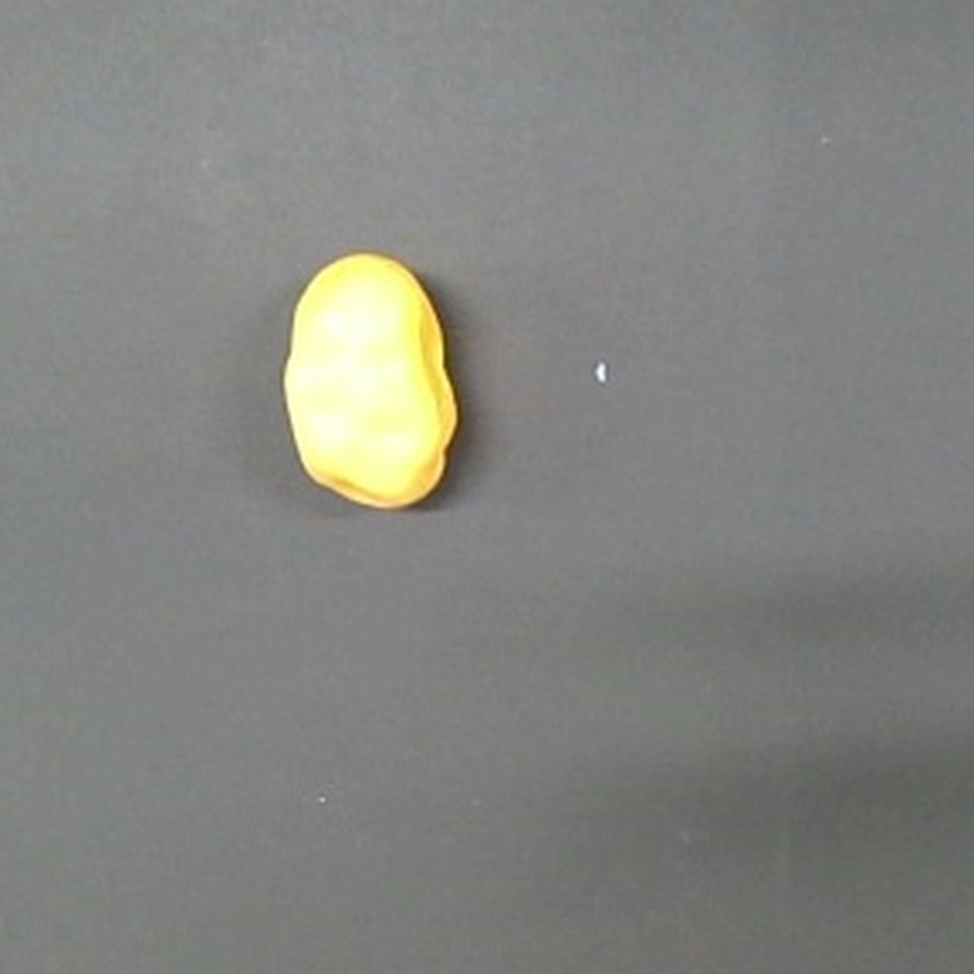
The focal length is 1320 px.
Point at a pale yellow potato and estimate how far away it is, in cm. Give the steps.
Position in the image: (370, 400)
Opposite edges: (341, 261), (392, 506)
Apparent size = √((392 − 341)² + (506 − 261)²) = 250 px
Real size ≈ 9.2 cm
Distance = focal length × real size / apparent size = 1320 × 9.2 / 250 = 48.6 cm
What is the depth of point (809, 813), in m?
0.579
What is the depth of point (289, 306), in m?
0.519
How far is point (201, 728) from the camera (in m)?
0.566
